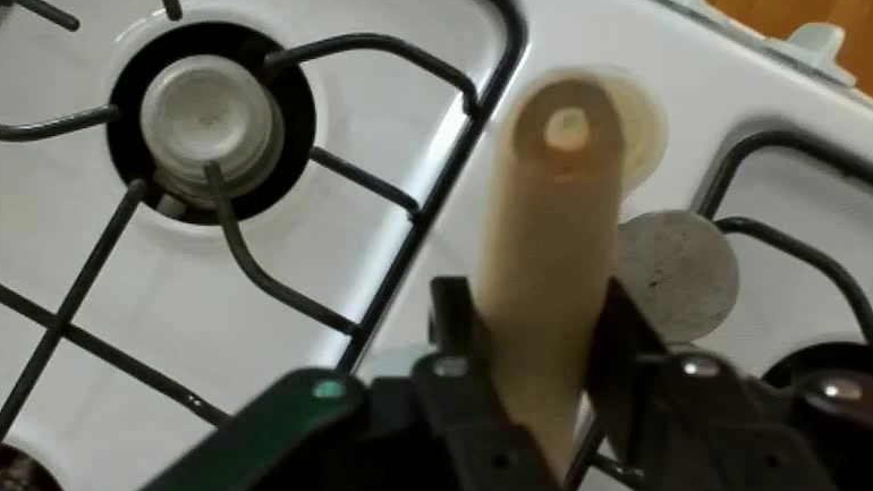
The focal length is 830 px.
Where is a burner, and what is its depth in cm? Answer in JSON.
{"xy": [210, 111], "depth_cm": 38.6}
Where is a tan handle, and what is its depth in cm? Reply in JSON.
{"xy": [548, 259], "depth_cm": 14.0}
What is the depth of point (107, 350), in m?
0.347
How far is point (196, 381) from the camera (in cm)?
37.9
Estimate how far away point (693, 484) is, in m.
0.110
